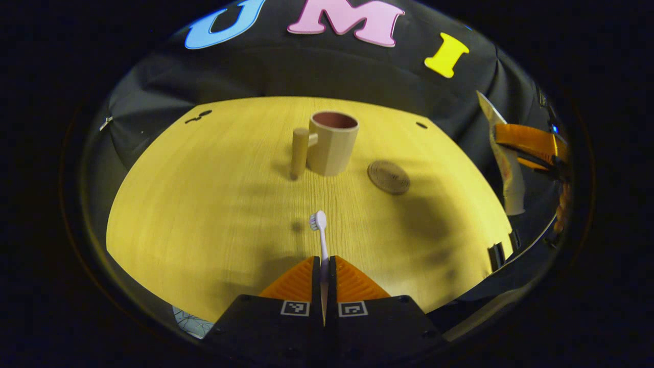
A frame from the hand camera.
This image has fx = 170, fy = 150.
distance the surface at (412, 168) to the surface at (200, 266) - 44.0 centimetres
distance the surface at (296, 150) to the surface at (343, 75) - 46.9 centimetres
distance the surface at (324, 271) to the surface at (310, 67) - 61.6 centimetres
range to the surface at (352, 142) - 24.0 centimetres
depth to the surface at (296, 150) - 20.7 centimetres
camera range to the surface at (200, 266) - 14.2 centimetres
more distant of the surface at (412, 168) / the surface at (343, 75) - the surface at (343, 75)
